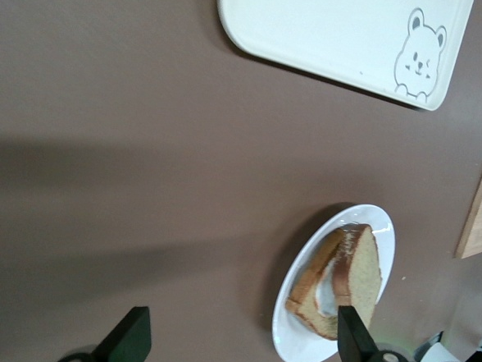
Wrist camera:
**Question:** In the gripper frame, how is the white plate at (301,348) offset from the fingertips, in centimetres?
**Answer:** 5.6 cm right, 15.5 cm down, 22.2 cm forward

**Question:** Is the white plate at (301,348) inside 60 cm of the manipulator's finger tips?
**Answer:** yes

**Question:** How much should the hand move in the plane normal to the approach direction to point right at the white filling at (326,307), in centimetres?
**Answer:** 8.4 cm right, 9.3 cm down

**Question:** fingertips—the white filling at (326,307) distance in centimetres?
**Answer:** approx 24.2 cm

